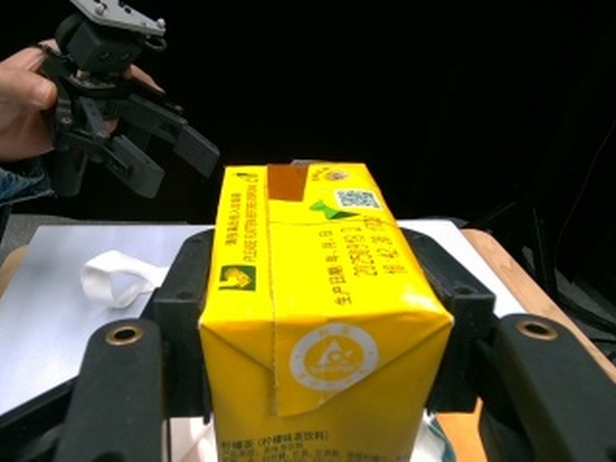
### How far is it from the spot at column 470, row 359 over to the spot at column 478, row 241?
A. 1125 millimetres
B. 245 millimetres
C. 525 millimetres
C.

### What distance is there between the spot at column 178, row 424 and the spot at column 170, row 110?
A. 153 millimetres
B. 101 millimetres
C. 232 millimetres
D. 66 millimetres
C.

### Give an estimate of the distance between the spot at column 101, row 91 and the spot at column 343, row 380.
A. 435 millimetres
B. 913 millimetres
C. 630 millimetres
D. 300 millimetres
D.

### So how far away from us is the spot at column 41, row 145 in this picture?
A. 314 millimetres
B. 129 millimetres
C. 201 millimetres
A.

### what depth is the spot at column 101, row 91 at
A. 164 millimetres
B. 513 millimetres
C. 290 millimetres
C.

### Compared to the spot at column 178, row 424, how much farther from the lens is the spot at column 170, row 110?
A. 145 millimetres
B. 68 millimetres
B.

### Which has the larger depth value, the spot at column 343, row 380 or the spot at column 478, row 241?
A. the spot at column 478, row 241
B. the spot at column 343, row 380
A.

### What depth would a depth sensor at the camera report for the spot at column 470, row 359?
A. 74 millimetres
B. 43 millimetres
A.

